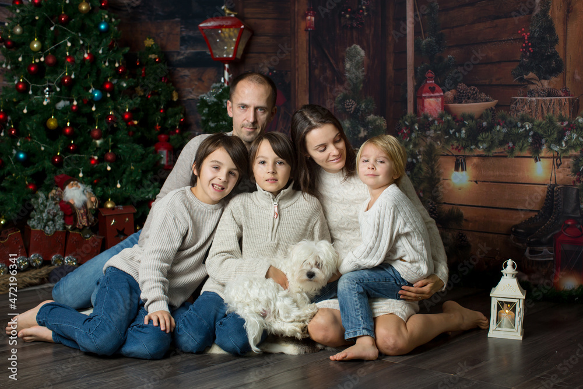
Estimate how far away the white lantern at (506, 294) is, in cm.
219.5
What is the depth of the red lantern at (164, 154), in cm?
407.4
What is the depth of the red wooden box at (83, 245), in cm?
360.9
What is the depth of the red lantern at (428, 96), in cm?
353.3
